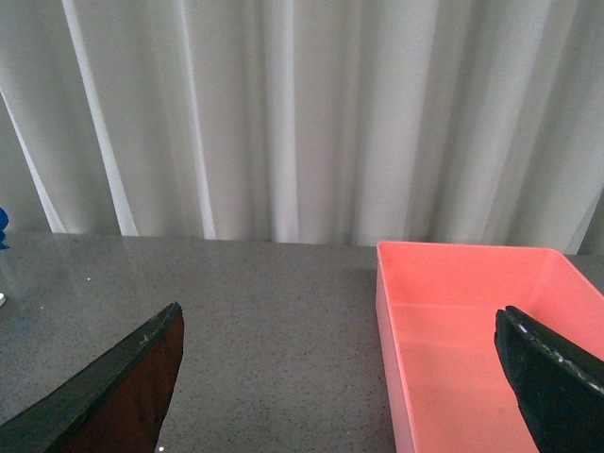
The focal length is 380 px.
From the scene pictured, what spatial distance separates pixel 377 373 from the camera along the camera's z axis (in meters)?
0.446

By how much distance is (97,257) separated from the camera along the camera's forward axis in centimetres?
67.0

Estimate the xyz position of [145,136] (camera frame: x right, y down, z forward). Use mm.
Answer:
(-273, -166, 653)

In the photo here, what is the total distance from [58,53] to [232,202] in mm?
369

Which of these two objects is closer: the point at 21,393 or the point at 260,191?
the point at 21,393

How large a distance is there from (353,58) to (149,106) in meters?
0.347

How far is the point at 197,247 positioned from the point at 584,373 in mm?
673

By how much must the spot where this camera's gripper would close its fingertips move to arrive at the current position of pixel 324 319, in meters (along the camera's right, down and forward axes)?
(0.024, 0.102, 0.428)

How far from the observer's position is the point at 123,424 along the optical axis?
0.074 m

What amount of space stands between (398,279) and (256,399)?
0.255 m

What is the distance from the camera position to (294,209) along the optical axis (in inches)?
26.61

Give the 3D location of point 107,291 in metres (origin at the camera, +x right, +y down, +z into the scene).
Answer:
(-0.306, 0.094, 0.587)

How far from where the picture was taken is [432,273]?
52.9 cm

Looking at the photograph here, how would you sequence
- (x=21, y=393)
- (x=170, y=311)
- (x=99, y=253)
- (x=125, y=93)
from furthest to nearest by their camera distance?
(x=99, y=253), (x=125, y=93), (x=21, y=393), (x=170, y=311)

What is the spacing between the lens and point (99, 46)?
0.555 m

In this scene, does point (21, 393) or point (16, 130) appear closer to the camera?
point (21, 393)

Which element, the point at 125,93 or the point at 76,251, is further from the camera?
the point at 76,251

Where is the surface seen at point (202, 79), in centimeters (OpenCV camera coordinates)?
(-15.1, -23.1, 57.0)

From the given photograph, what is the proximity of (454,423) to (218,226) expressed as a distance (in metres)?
0.499

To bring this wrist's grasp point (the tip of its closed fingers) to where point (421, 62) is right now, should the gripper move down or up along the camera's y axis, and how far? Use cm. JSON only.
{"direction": "up", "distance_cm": 26.5}

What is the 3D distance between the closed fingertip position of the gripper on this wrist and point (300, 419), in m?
0.344

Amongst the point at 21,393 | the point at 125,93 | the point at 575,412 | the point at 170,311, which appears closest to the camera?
the point at 575,412

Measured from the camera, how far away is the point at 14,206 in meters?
0.743

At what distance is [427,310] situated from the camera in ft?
1.768

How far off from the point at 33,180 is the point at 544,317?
2.864 ft

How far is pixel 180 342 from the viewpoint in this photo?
0.100m

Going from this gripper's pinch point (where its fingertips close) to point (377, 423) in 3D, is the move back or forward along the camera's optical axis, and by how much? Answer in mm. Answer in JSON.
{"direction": "forward", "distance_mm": 291}
